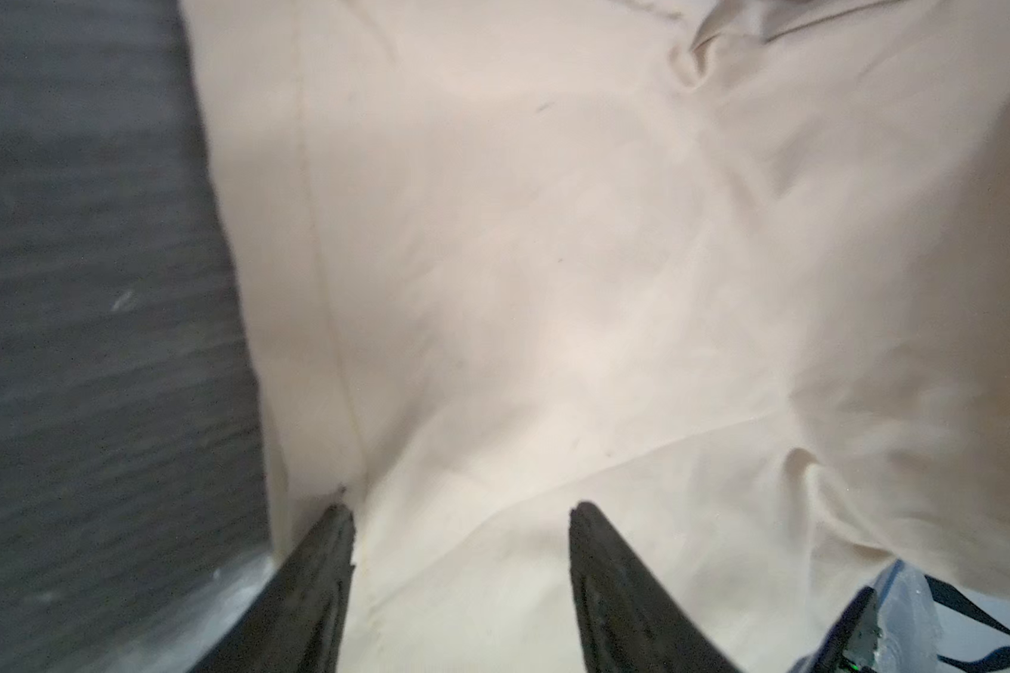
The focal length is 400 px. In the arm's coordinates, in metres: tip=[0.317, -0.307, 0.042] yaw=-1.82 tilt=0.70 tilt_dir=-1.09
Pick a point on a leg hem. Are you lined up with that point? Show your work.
Leg hem: pixel (297, 236)
Going straight down, the gripper lands at: (408, 491)
Offset right in the image ≈ -0.030 m
Offset up in the image ≈ 0.066 m
Image right, in the arm's axes = (cos(yaw), sin(yaw)) = (cos(-1.82), sin(-1.82)) = (-0.247, -0.969)
Image up, in the arm's axes = (-sin(yaw), cos(yaw)) = (0.969, -0.247)
Move = offset right × image right + offset up × image up = -0.030 × (-0.247, -0.969) + 0.066 × (0.969, -0.247) = (0.071, 0.013) m
Target = tip + move = (0.317, -0.307) + (0.071, 0.013) = (0.388, -0.294) m
Length of the move = √(0.071² + 0.013²) = 0.072 m
Lined up (within 0.02 m)? 0.072 ≥ 0.02, so no
